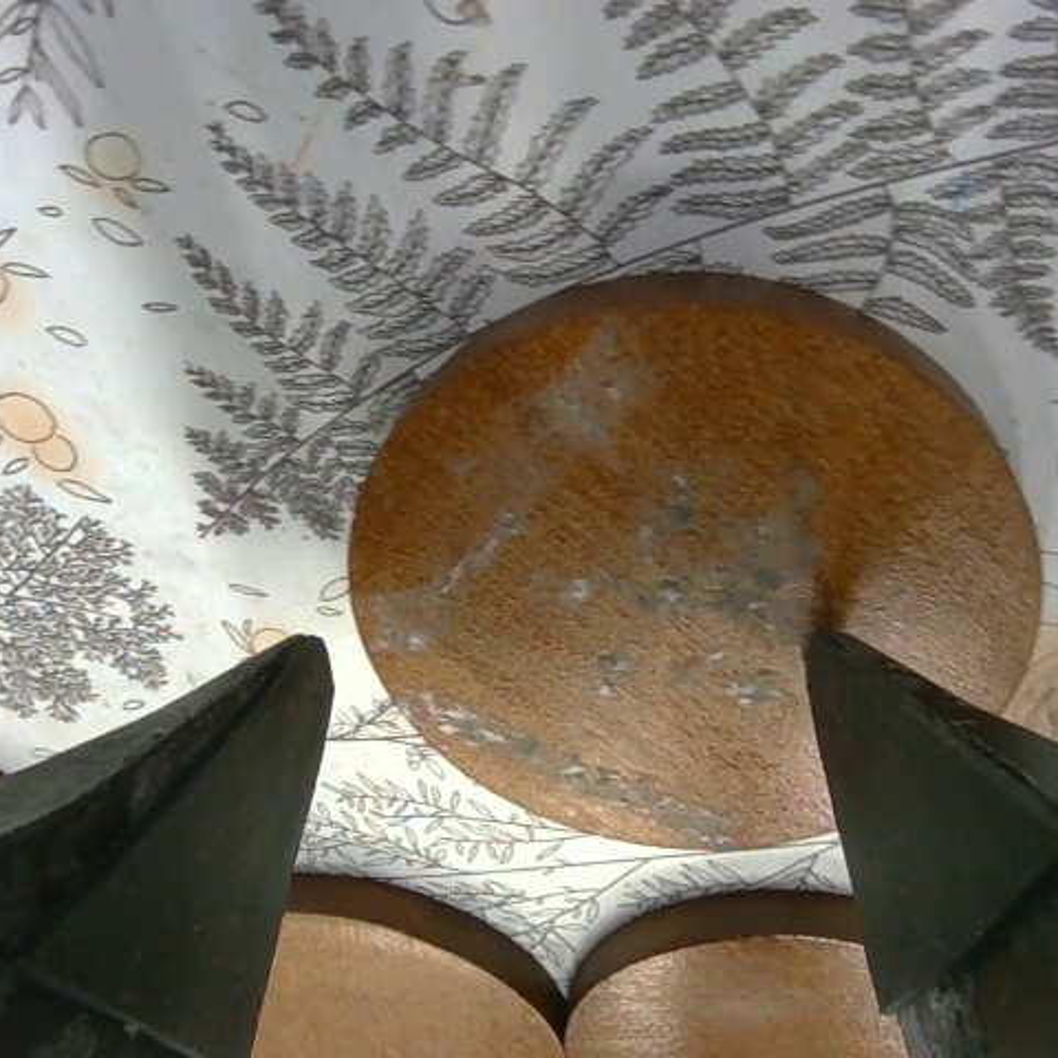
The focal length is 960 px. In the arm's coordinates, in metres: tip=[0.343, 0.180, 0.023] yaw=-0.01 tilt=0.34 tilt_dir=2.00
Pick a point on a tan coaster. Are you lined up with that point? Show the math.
Tan coaster: pixel (684, 452)
Where the gripper would land: (575, 625)
Offset right in the image: about 0.016 m
Offset up in the image: about 0.033 m
Image right, in the arm's axes = (cos(yaw), sin(yaw)) = (cos(-0.01), sin(-0.01)) = (1.000, -0.010)
Image up, in the arm's axes = (-sin(yaw), cos(yaw)) = (0.010, 1.000)
Move = offset right * image right + offset up * image up = 0.016 * (1.000, -0.010) + 0.033 * (0.010, 1.000) = (0.016, 0.033) m
New position = tip + move = (0.343, 0.180) + (0.016, 0.033) = (0.359, 0.213) m
Distance to move = sqrt(0.016^2 + 0.033^2) = 0.037 m
Lined up (within 0.02 m)? 0.037 >= 0.02, so no
